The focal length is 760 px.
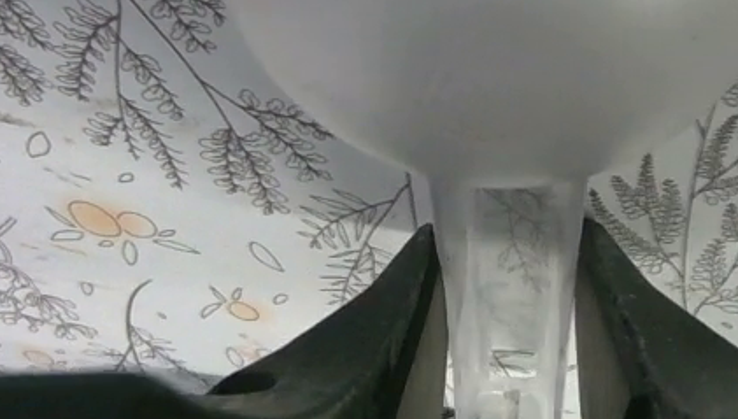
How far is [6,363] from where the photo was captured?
10.57 inches

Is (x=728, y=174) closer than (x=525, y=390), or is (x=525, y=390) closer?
(x=728, y=174)

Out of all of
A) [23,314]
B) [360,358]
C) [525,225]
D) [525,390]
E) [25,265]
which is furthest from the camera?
[23,314]

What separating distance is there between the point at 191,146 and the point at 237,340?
0.260 ft

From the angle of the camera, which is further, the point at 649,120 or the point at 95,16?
the point at 95,16

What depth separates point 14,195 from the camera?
185mm

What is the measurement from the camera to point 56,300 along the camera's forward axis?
223 millimetres

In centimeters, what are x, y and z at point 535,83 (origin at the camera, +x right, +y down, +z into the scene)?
(2.0, -1.5, 8.9)

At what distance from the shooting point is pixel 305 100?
0.344 feet

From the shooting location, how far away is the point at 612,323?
9.2 cm

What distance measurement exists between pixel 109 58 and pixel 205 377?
12.8cm

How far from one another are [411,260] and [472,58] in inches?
1.67

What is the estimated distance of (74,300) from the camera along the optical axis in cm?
22.1

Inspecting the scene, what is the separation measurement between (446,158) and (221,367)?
152mm

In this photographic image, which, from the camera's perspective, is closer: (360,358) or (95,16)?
(360,358)

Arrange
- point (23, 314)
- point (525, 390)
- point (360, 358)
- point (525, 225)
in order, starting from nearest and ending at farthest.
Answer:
point (360, 358), point (525, 225), point (525, 390), point (23, 314)

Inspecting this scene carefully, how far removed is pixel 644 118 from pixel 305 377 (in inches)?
2.01

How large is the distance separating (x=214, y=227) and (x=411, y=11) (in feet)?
0.326

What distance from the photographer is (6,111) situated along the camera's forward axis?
160 mm

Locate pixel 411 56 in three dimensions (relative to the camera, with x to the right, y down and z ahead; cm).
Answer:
(0.5, -1.8, 9.1)

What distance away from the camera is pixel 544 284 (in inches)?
5.09

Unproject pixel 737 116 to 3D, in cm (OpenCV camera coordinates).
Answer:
(5.9, -1.5, 11.3)

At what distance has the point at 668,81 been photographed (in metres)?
0.088
